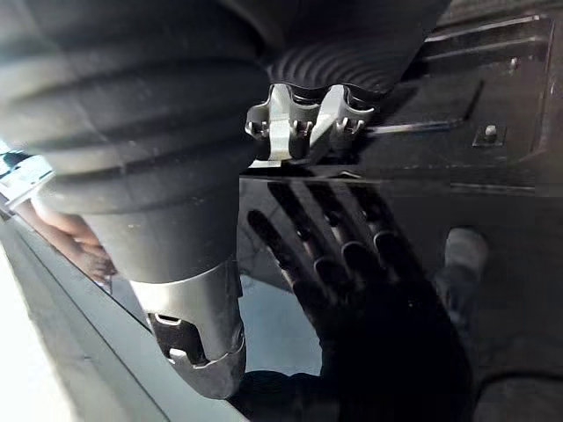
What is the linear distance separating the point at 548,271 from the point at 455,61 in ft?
0.471

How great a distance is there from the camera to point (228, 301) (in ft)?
0.249

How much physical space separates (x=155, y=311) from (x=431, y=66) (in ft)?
0.717

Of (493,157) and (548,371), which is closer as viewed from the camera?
(548,371)

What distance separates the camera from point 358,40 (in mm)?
62

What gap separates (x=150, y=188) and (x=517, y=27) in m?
0.247

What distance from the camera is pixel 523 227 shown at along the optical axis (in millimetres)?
113

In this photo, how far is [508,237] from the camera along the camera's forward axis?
11.5cm

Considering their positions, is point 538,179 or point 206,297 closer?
point 206,297

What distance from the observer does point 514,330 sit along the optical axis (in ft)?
0.336

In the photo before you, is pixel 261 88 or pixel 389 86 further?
pixel 389 86

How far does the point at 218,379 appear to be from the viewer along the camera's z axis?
8.2 centimetres

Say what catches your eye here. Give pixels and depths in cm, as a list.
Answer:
- glossy black dishwasher door [519,281]: 10.8 cm

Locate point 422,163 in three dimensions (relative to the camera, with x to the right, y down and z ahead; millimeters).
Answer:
(87, -34, 157)

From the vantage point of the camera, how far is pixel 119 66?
40 mm

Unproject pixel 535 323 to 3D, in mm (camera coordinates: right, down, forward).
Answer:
(100, 39, 101)

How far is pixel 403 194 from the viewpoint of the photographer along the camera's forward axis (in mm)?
140

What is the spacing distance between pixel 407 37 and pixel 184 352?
101 millimetres
